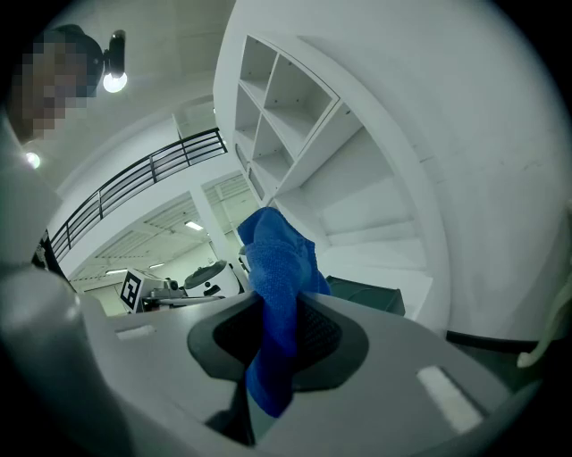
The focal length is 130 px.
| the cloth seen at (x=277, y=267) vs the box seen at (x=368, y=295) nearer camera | cloth |
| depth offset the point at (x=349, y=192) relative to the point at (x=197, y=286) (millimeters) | -403 |
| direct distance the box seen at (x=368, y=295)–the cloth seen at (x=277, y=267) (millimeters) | 302 |
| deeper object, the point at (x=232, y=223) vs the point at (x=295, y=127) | point at (x=232, y=223) |
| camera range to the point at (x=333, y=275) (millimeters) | 577 |
